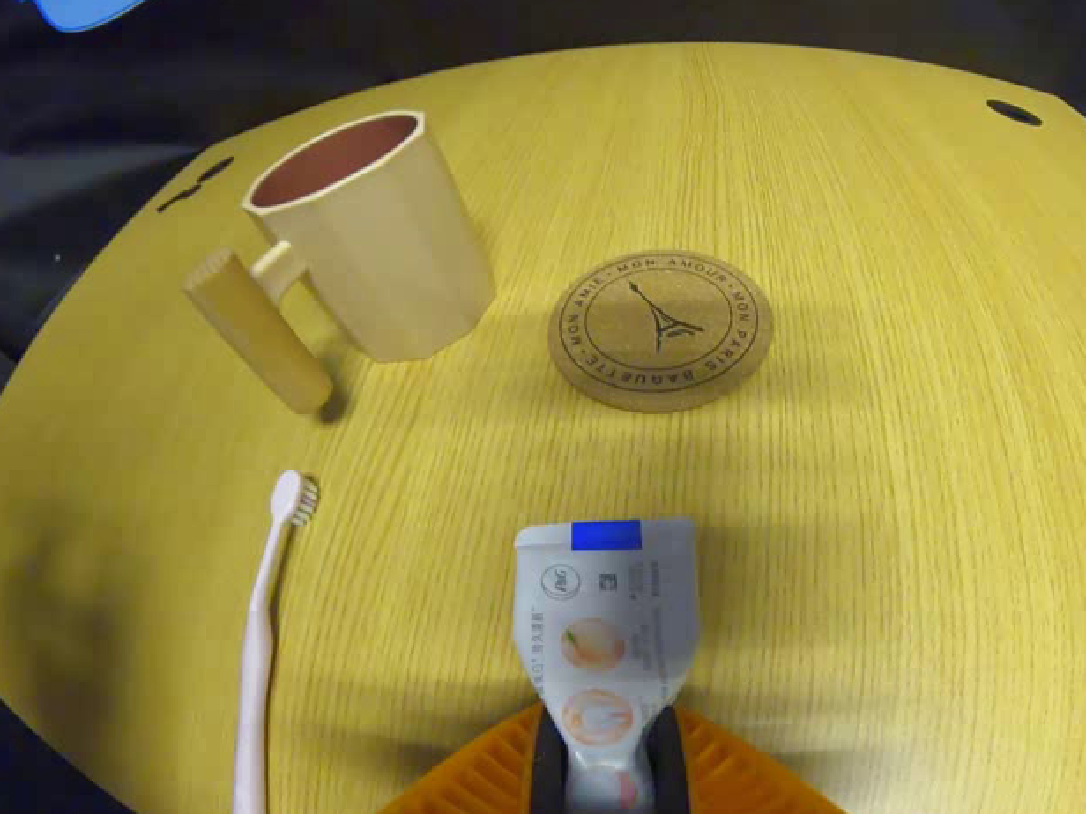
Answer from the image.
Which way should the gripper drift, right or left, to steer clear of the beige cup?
Right.

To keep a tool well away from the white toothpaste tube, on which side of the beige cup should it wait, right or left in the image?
Left.

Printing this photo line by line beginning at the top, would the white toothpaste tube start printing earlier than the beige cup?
No.

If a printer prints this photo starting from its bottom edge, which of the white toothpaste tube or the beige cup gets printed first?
The white toothpaste tube.

